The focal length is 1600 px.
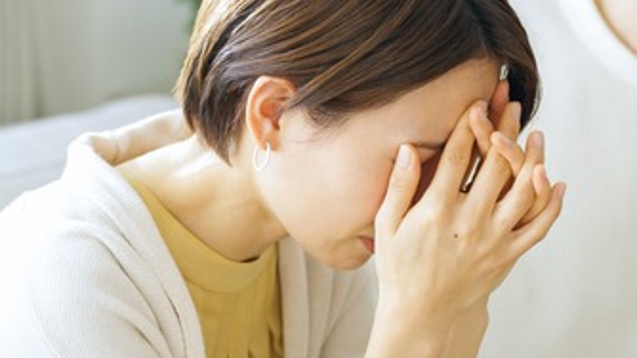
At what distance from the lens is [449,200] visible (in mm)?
1291

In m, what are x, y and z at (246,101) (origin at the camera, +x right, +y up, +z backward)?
(-0.06, 0.06, -1.28)

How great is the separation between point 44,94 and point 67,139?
45cm

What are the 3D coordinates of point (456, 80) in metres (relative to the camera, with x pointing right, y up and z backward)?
(0.11, 0.08, -1.28)

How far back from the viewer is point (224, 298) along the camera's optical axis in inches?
56.6

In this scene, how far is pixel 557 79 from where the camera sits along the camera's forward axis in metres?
1.87

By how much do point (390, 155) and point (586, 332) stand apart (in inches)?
25.6

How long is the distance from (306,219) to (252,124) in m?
0.10

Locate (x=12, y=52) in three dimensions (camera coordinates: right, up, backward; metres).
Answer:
(-0.47, 0.20, -2.48)

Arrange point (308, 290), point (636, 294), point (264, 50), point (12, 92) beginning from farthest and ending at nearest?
point (12, 92) → point (636, 294) → point (308, 290) → point (264, 50)

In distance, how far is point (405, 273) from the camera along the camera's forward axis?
1306 millimetres

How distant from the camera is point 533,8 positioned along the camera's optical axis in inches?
74.3

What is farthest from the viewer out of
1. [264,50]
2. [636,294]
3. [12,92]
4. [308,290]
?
[12,92]

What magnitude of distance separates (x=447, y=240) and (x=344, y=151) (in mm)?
113

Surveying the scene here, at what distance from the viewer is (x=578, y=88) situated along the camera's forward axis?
1.86 metres

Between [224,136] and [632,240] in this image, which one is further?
[632,240]

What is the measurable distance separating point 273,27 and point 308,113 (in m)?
0.07

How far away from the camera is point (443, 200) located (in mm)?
1287

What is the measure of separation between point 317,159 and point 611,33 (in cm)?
68

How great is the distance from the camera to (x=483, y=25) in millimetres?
1288

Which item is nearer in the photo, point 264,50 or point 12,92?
point 264,50

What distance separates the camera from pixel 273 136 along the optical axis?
129 cm

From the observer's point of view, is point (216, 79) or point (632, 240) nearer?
point (216, 79)
